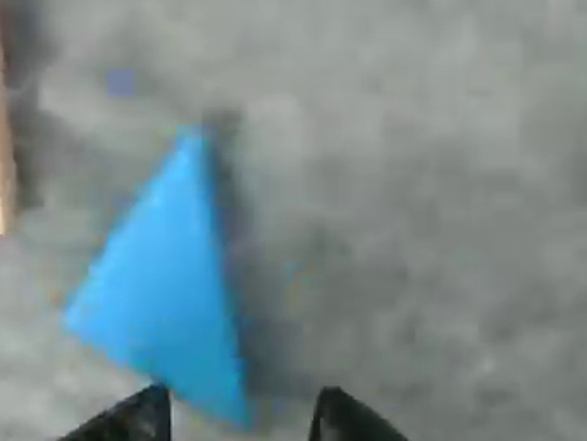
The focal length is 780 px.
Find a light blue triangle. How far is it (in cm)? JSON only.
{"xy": [167, 290], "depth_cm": 11.3}
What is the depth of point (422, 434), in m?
0.13
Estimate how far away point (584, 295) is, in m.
0.12
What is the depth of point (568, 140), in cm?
11.1
